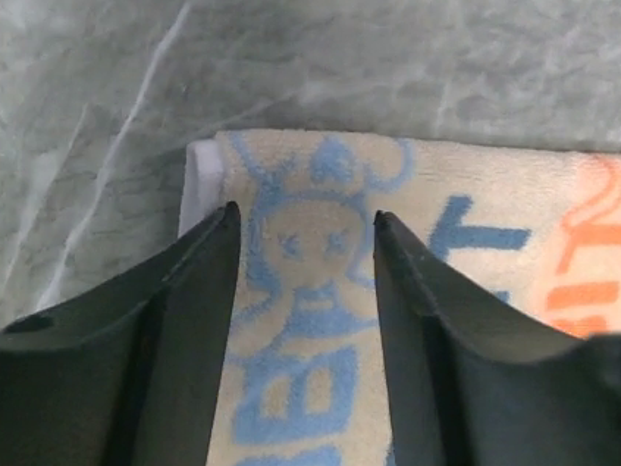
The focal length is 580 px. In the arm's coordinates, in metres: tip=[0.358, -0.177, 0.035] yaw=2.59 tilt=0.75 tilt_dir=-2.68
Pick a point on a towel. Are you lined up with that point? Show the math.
Towel: at (596, 244)
Spot straight below the gripper: (288, 207)
Offset right in the picture ≈ 0.126 m
Offset up in the picture ≈ -0.034 m
Picture right, in the arm's axes = (cos(yaw), sin(yaw)) = (cos(2.59), sin(2.59)) = (-0.852, 0.524)
Picture up, in the arm's axes = (-sin(yaw), cos(yaw)) = (-0.524, -0.852)
Move = offset right × picture right + offset up × picture up = 0.126 × (-0.852, 0.524) + (-0.034) × (-0.524, -0.852) = (-0.090, 0.095) m
Target = tip + move = (0.358, -0.177) + (-0.090, 0.095) = (0.268, -0.082) m
Length of the move = √((-0.090)² + 0.095²) = 0.131 m
Lined up (within 0.02 m)? 0.131 ≥ 0.02, so no
